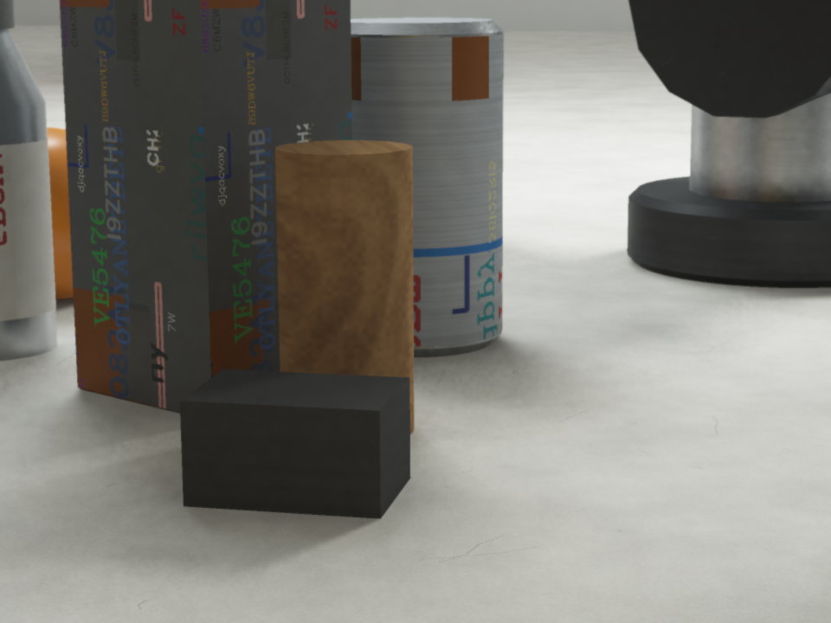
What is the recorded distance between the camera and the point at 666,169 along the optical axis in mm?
1200

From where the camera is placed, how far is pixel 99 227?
56.6cm

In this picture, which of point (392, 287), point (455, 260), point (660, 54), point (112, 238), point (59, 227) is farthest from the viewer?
point (660, 54)

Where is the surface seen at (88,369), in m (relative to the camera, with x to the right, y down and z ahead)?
(-0.111, 0.020, 0.582)

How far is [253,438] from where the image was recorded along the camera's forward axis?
452mm

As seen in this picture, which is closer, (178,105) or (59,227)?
(178,105)

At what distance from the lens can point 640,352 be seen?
63.8cm

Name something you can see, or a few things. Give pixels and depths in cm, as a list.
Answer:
- cylinder [345, 258]: 50.4 cm

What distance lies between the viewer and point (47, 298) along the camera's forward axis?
642mm

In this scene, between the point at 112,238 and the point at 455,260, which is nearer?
the point at 112,238

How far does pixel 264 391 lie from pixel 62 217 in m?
0.271

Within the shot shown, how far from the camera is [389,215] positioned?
50.7 centimetres

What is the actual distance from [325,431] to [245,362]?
0.363 feet

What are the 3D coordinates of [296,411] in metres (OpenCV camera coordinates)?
(-0.031, 0.026, 0.448)

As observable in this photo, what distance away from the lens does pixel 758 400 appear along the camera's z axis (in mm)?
568

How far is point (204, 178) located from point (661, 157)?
790 mm

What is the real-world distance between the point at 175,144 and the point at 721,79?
31.6cm

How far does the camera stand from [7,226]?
62.3 centimetres
